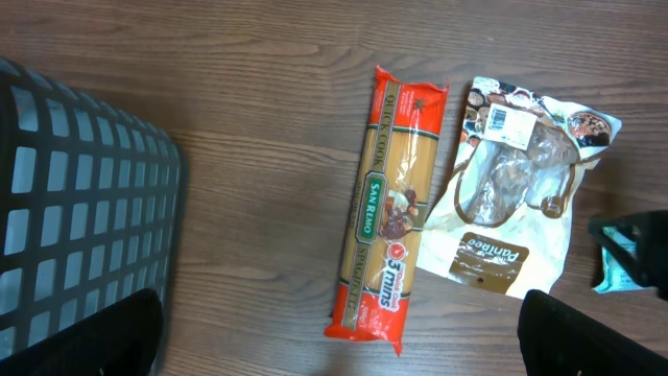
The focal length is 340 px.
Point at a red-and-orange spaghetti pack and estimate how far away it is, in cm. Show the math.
Pixel: (388, 212)
Endpoints: (362, 341), (412, 85)
Size in pixels = √((412 − 362)² + (341 − 85)²) = 261 px
Actual size ≈ 28.7 cm
Distance from the camera = focal length × actual size ÷ size in pixels = 340 × 28.7 ÷ 261 = 37.4 cm
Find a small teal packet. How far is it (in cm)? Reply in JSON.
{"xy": [618, 282], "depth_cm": 37.2}
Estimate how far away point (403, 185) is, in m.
0.368
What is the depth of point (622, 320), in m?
0.382
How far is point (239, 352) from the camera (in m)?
0.430
